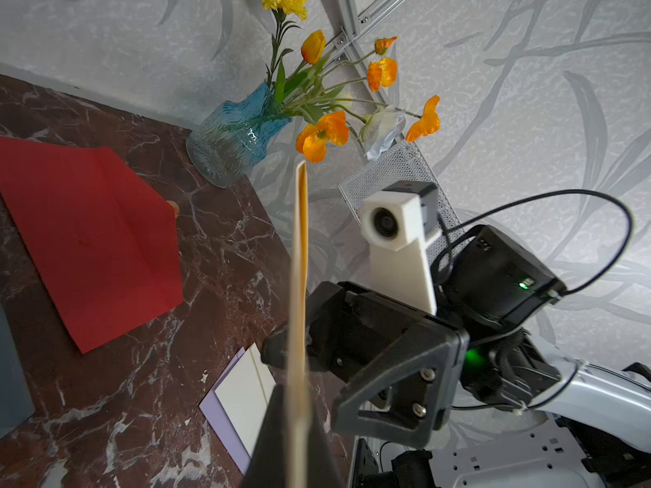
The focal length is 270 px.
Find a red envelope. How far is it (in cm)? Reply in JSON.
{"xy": [93, 236], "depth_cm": 30.8}
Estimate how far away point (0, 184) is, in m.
0.26
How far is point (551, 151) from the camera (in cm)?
58.3
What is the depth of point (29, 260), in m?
0.25
